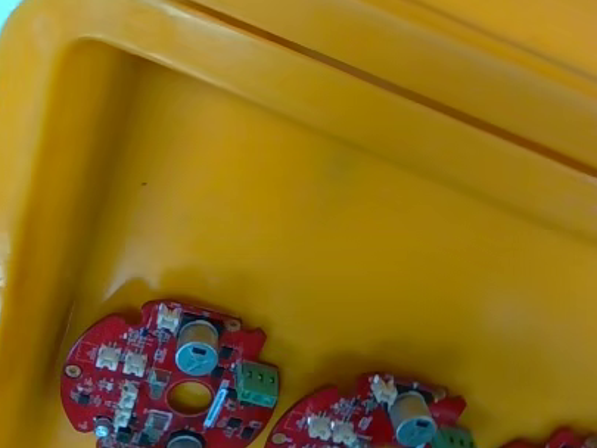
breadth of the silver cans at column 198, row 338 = 0.6 inches
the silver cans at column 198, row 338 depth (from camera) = 8.6 inches
